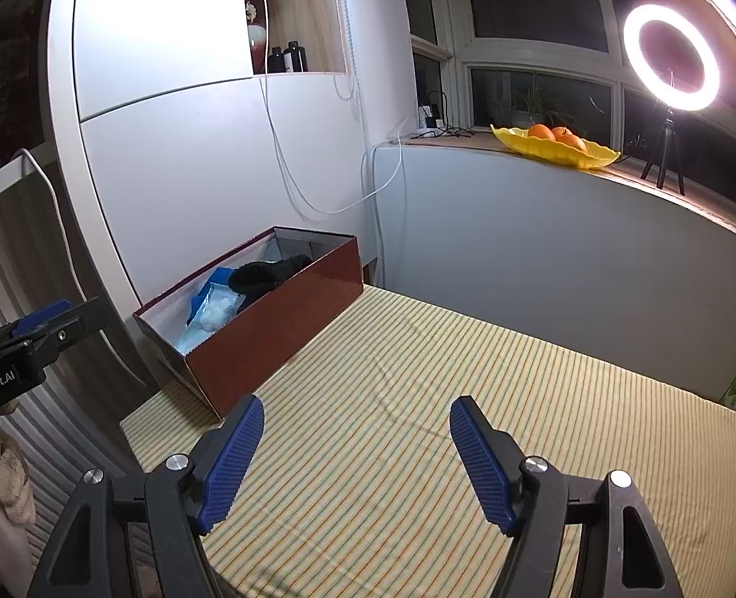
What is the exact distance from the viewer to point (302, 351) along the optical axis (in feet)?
1.351

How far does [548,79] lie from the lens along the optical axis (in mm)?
867

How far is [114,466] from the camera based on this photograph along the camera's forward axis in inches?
18.02

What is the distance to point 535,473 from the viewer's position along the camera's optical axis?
66 millimetres

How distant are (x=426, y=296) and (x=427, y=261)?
0.106 meters

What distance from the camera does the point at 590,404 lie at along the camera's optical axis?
0.944 feet

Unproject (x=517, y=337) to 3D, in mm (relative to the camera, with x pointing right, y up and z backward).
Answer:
(206, -50, -398)

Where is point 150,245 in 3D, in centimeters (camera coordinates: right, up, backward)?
(-31.1, 8.1, -37.2)

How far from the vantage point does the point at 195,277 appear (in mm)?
437

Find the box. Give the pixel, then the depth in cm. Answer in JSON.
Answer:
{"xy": [272, 324], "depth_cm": 36.2}

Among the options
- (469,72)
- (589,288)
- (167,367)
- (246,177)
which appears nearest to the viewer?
(167,367)

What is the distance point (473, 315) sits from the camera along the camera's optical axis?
0.797 metres

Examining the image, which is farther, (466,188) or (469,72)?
(469,72)

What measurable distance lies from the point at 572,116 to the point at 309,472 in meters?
1.377

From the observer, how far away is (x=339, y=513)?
0.231 metres

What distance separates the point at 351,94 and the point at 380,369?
0.617 metres

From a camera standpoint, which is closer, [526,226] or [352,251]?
[352,251]

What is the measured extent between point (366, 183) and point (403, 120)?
26.1cm
